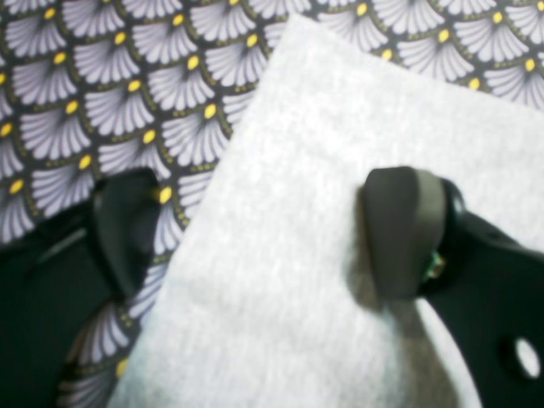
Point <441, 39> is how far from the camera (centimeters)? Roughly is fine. roughly 14 cm
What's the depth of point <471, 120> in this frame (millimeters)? roughly 130 mm
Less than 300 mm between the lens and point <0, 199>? yes
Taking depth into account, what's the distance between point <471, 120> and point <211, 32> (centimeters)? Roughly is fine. roughly 12 cm
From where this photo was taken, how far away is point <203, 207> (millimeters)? roughly 122 mm
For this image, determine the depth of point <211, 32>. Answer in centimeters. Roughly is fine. roughly 15 cm
